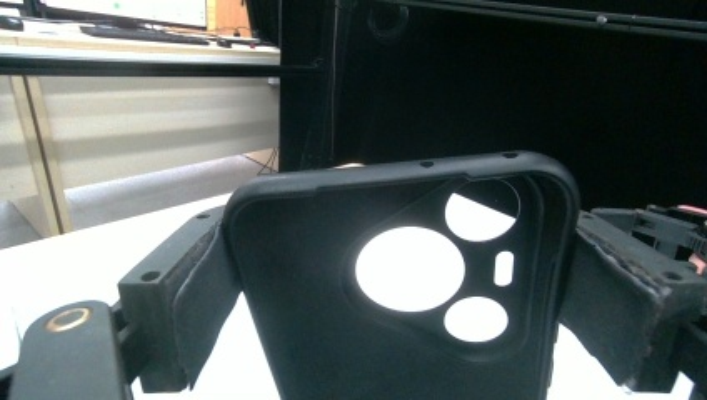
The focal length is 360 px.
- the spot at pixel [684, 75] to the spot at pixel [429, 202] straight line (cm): 121.7
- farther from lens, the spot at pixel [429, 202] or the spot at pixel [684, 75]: spot at pixel [684, 75]
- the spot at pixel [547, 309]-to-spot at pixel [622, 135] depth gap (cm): 94.7
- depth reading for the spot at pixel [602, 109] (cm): 104.6
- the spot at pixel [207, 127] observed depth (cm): 161.6
